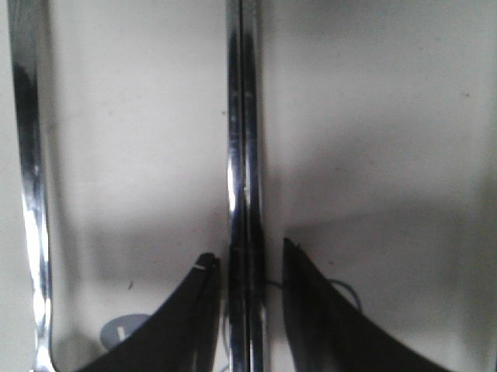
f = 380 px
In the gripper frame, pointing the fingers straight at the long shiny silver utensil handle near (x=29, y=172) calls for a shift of 70 mm left and 30 mm up.
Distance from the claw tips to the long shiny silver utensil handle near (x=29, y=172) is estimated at 78 mm.
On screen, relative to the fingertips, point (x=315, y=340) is lower.
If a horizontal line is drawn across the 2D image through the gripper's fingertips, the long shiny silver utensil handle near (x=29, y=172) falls above it.
